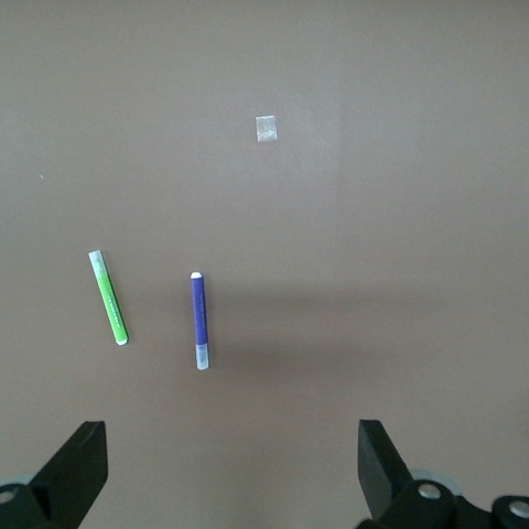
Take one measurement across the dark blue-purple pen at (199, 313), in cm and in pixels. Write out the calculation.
Actual size ≈ 13.5 cm
Endpoints: (197, 272), (203, 369)
Apparent size = √((203 - 197)² + (369 - 272)²) = 97 px
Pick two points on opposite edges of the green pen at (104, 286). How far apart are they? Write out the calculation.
Actual size ≈ 13.2 cm
Endpoints: (94, 252), (123, 344)
Apparent size = √((123 - 94)² + (344 - 252)²) = 96 px
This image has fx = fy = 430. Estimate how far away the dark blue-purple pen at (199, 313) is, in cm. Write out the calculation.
Distance from the camera = focal length × actual size / apparent size = 430 × 13.5 / 97 = 59.8 cm
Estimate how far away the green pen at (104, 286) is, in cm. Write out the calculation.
Distance from the camera = focal length × actual size / apparent size = 430 × 13.2 / 96 = 59.1 cm
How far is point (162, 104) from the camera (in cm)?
53.4
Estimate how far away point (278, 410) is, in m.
0.59
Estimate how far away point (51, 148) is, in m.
0.56
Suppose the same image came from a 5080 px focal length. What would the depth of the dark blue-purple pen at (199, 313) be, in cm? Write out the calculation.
Distance from the camera = focal length × actual size / apparent size = 5080 × 13.5 / 97 = 707.0 cm
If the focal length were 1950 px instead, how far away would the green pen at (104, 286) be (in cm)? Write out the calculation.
Distance from the camera = focal length × actual size / apparent size = 1950 × 13.2 / 96 = 268.1 cm
